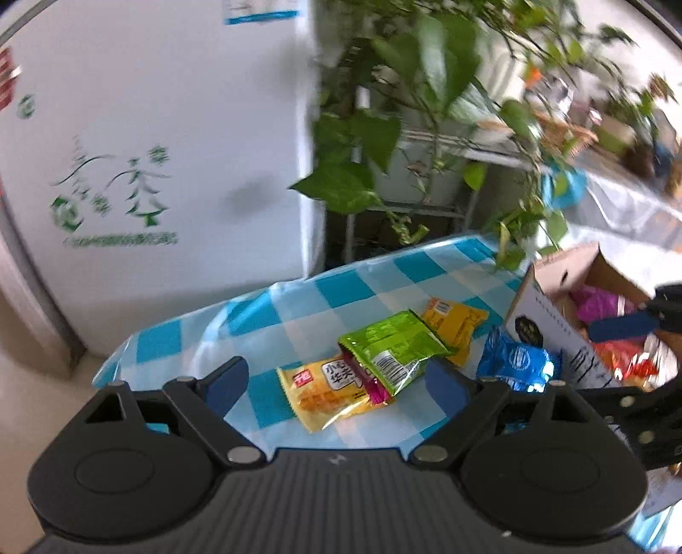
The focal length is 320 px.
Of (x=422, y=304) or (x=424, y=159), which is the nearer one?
(x=424, y=159)

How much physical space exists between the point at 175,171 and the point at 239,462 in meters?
0.308

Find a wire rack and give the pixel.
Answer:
[455, 142]

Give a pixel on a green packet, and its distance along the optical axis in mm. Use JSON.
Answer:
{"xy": [394, 347], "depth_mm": 256}

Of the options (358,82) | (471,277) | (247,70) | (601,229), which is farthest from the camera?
(601,229)

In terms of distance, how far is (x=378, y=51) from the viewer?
210 millimetres

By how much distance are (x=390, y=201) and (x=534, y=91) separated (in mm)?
363

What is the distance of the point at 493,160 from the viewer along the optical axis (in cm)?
30.2

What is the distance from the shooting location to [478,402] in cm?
8.3

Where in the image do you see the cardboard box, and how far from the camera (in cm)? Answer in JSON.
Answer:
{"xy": [550, 324], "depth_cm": 24.1}

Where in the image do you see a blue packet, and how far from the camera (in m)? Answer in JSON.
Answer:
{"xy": [518, 362], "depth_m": 0.210}

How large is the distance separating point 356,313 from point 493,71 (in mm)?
289

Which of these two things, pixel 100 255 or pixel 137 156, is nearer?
pixel 137 156

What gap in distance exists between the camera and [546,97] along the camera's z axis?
0.371m

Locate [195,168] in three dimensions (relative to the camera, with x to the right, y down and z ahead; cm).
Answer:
(-14.1, -11.7, 27.9)

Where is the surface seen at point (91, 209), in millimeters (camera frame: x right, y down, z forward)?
(-310, -97, 304)

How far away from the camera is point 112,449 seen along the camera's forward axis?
4.9 centimetres

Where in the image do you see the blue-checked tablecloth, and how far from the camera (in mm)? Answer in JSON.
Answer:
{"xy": [273, 311], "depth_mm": 335}

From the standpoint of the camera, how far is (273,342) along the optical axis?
0.982 ft

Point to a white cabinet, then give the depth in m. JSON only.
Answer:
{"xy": [149, 149], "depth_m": 0.262}

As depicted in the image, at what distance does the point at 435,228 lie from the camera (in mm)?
665

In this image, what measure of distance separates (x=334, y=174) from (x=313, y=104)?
0.386 feet

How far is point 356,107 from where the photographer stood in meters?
0.327
